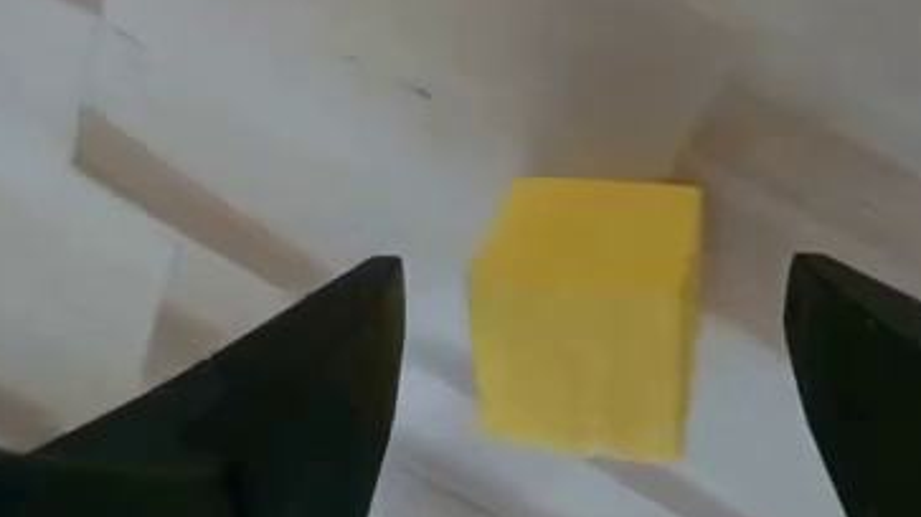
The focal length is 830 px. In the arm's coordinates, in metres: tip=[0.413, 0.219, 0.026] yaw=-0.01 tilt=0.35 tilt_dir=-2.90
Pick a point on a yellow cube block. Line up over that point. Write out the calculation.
Yellow cube block: at (582, 285)
Spot straight below the gripper: (599, 292)
Offset right in the image ≈ -0.001 m
Offset up in the image ≈ 0.005 m
Image right, in the arm's axes = (cos(yaw), sin(yaw)) = (cos(-0.01), sin(-0.01)) = (1.000, -0.010)
Image up, in the arm's axes = (-sin(yaw), cos(yaw)) = (0.010, 1.000)
Move = offset right * image right + offset up * image up = -0.001 * (1.000, -0.010) + 0.005 * (0.010, 1.000) = (-0.001, 0.005) m
Goal = tip + move = (0.413, 0.219) + (-0.001, 0.005) = (0.412, 0.224) m
Distance to move = sqrt((-0.001)^2 + 0.005^2) = 0.005 m
Already lined up (within 0.02 m)? 0.005 < 0.02, so yes
